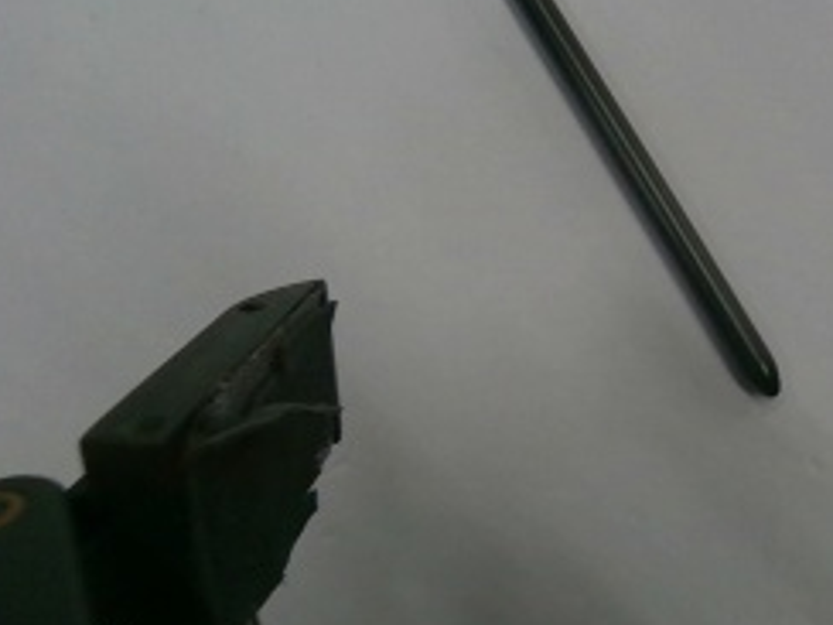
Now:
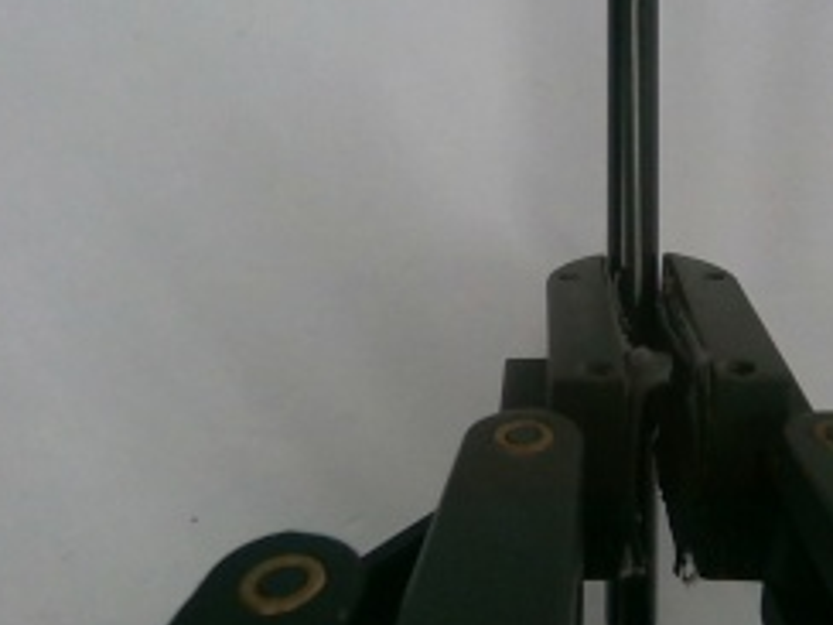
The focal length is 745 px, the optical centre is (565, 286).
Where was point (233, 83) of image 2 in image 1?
[188, 52]
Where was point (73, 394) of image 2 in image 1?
[30, 363]
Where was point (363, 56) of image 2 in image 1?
[319, 24]
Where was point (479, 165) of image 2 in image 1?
[438, 123]
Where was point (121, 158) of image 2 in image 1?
[72, 127]
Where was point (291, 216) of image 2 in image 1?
[255, 177]
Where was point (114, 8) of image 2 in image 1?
out of view
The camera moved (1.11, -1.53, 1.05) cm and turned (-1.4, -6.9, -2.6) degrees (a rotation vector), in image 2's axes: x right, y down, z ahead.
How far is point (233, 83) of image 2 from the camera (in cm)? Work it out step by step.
In image 1: (188, 52)
Lens distortion: small
Without the rotation = (188, 52) rotated by (1.4, 6.9, 2.6) degrees = (303, 30)
Disparity in x = 303 - 233 = 70 px
Pixels from centre = 303 - 565 = -262 px
Depth = (focal length · move right - pixels from centre · move ahead) / disparity = (745 · 1.11 - (-262) · 1.05) / 70 = (826.95 - (-275.1)) / 70 = 1102.05 / 70 = 15.7 cm
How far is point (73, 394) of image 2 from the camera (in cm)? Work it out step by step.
In image 1: (30, 363)
Lens distortion: small
Without the rotation = (30, 363) rotated by (1.4, 6.9, 2.6) degrees = (154, 319)
Disparity in x = 154 - 73 = 81 px
Pixels from centre = 154 - 565 = -411 px
Depth = (focal length · move right - pixels from centre · move ahead) / disparity = (745 · 1.11 - (-411) · 1.05) / 81 = (826.95 - (-431.55)) / 81 = 1258.5 / 81 = 15.5 cm
